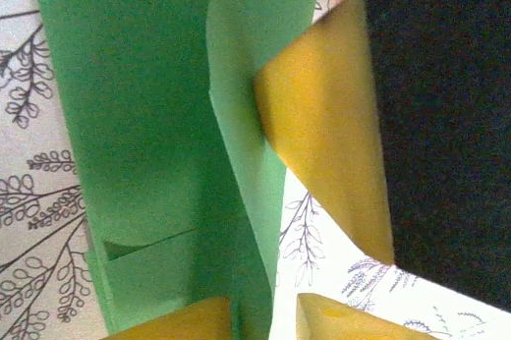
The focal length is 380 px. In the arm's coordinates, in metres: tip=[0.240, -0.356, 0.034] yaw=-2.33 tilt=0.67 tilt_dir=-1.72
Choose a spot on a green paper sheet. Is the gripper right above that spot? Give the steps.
Green paper sheet: at (178, 237)
Going straight down, the gripper lands at: (264, 313)
Gap right in the image ≈ -0.016 m
Gap up in the image ≈ 0.018 m
Image right, in the arm's axes = (cos(yaw), sin(yaw)) = (cos(-2.33), sin(-2.33)) = (-0.688, -0.725)
Image up, in the arm's axes = (-sin(yaw), cos(yaw)) = (0.725, -0.688)
Move = gap right × image right + gap up × image up = -0.016 × (-0.688, -0.725) + 0.018 × (0.725, -0.688) = (0.024, -0.001) m
Target = tip + move = (0.240, -0.356) + (0.024, -0.001) = (0.264, -0.357) m
Length of the move = √(0.024² + (-0.001)²) = 0.024 m
Lined up (within 0.02 m)? 0.024 ≥ 0.02, so no
